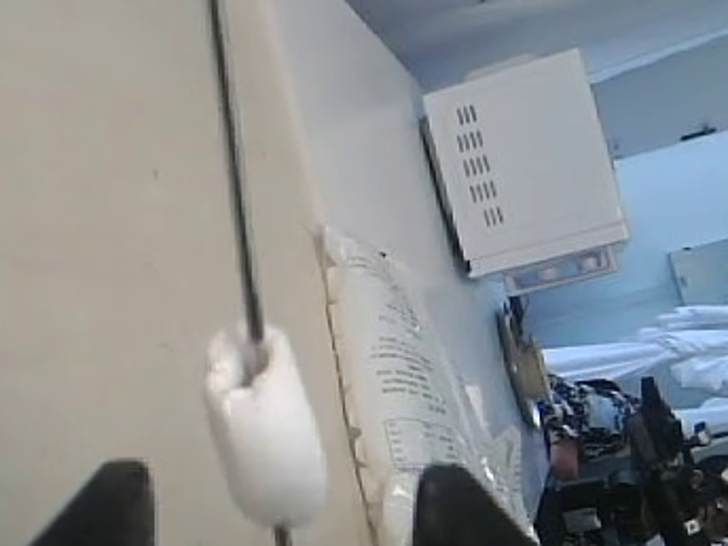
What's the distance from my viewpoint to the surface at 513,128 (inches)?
The depth is 59.8 in.
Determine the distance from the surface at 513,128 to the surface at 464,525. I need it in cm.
About 145.1 cm.
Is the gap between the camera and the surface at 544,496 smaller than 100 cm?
Nope.
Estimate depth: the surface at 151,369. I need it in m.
I'd say 0.479 m.
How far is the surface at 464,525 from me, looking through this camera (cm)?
Somewhere near 10.1 cm.
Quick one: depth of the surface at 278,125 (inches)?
Close to 32.2 in.
